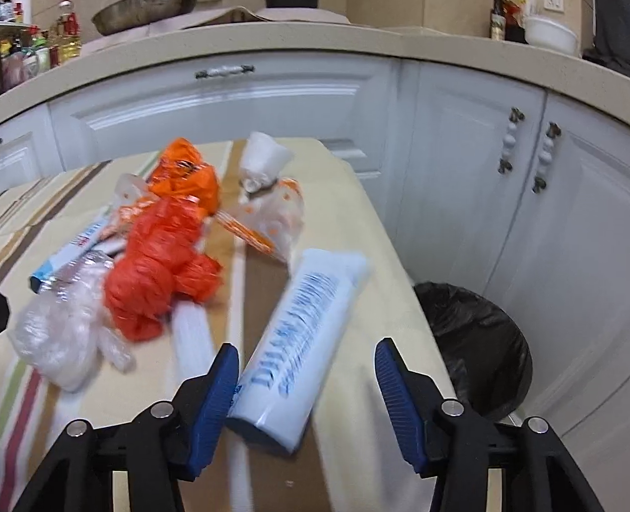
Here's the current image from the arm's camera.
<question>please estimate depth for point (398,490)
Use m.</question>
<answer>0.093 m</answer>
<question>Tell me the distance between point (194,353) and point (219,258). Use m.</question>
<answer>0.089 m</answer>
<question>How far does the camera sit from point (270,427), in m?</question>
<answer>0.100 m</answer>
<question>Which one is less deep in the scene, point (194,353) or point (219,258)?</question>
<answer>Point (194,353)</answer>
<question>What is the distance between the camera and point (216,295), in m?</question>
<answer>0.182 m</answer>
